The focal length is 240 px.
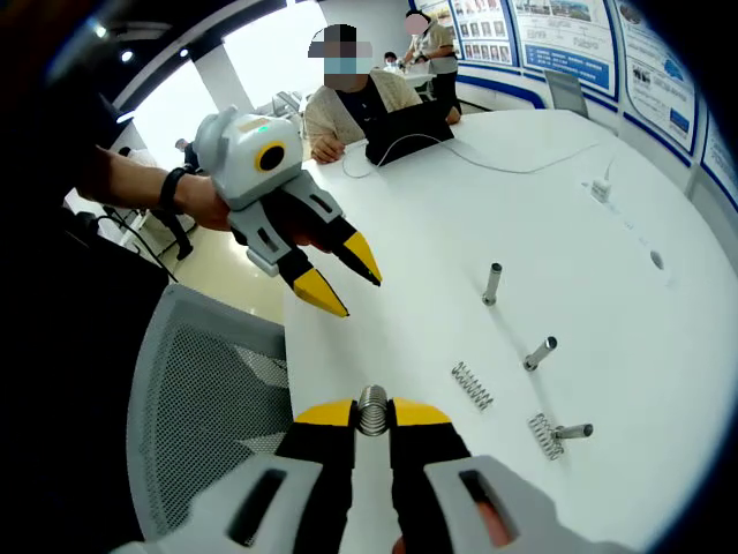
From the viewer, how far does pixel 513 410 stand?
17.7 centimetres

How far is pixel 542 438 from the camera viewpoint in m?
0.15

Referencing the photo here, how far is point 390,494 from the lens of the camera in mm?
160

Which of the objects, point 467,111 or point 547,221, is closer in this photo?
point 547,221

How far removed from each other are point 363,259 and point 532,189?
34.7cm

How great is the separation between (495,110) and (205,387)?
3.52 meters

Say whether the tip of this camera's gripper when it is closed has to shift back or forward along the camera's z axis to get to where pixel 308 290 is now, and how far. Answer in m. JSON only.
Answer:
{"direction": "forward", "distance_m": 0.053}

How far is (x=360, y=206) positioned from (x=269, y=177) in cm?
26.2

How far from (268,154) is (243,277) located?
5.687 ft

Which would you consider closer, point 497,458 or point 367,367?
point 497,458

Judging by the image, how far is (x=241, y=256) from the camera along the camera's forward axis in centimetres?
179.1

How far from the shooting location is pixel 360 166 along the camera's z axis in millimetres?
510

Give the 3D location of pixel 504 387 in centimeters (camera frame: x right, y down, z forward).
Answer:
(12.4, 9.6, 19.3)

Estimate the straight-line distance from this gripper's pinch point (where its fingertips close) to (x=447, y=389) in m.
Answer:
0.11

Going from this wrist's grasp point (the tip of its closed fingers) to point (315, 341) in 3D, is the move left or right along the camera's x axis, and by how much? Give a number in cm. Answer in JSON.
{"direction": "left", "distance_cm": 7.3}

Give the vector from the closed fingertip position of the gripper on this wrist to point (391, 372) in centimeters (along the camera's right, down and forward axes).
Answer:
(1.4, 2.5, 10.8)

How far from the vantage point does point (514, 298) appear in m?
0.24

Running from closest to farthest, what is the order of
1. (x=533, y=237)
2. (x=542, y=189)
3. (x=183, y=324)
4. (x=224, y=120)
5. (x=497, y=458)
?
(x=224, y=120), (x=497, y=458), (x=183, y=324), (x=533, y=237), (x=542, y=189)

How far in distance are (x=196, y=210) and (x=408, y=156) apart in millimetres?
448

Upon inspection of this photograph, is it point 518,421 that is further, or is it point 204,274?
point 204,274

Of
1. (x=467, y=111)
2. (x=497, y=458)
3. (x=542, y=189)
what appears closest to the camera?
(x=497, y=458)

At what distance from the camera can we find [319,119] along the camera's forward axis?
68.0cm

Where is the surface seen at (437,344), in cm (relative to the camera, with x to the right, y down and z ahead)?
(6.5, 6.0, 23.8)

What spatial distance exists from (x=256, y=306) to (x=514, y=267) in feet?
4.88

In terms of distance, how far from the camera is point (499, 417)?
0.18 meters

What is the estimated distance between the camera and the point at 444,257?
30.0 cm

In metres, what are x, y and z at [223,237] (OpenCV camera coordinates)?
(-1.553, -0.504, 2.121)
